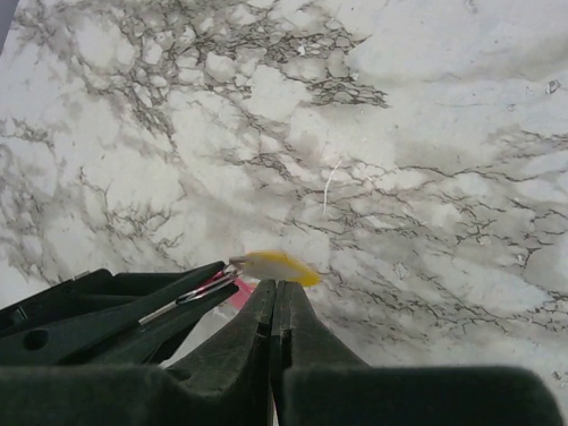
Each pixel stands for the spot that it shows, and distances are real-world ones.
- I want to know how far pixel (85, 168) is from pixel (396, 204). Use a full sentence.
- Measured point to point, pixel (85, 168) and pixel (396, 204) are 34.3 centimetres apart.
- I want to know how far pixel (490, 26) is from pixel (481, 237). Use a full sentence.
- Measured point to point, pixel (490, 26) and pixel (481, 237) are 13.7 centimetres apart.
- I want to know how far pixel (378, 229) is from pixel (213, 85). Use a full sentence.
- Measured point to point, pixel (378, 229) and pixel (213, 85) are 20.3 centimetres apart.
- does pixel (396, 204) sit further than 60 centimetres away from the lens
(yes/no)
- no
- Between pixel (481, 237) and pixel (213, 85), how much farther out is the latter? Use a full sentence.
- Subtracting the depth of pixel (481, 237) from that of pixel (213, 85) gives 13.2 centimetres.
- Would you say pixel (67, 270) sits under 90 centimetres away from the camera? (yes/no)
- yes
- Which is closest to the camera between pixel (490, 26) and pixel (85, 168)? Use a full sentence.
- Between pixel (490, 26) and pixel (85, 168), the one that comes first in depth is pixel (490, 26).
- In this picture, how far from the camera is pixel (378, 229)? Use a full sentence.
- Pixel (378, 229) appears at a camera distance of 30.8 centimetres.
